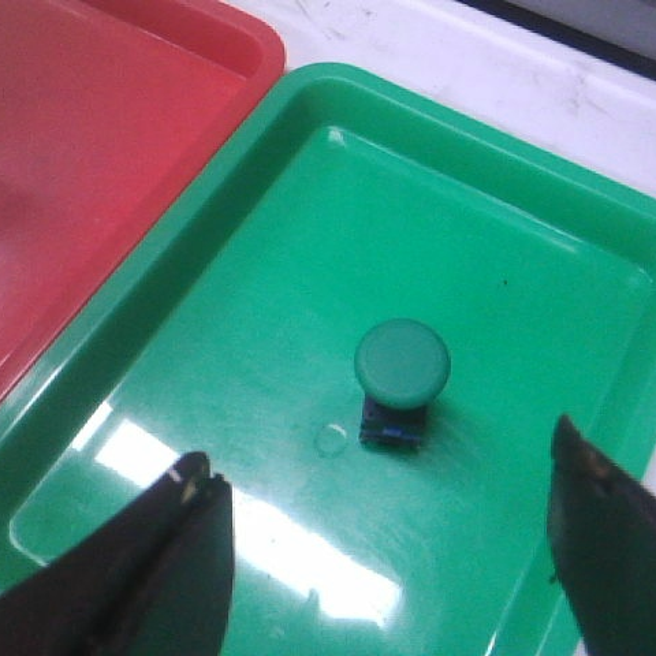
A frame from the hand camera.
From where the picture was taken, the green tray at (514, 246) is about 38 cm away.
In this image, the green tray at (514, 246) sits on the gripper's right.
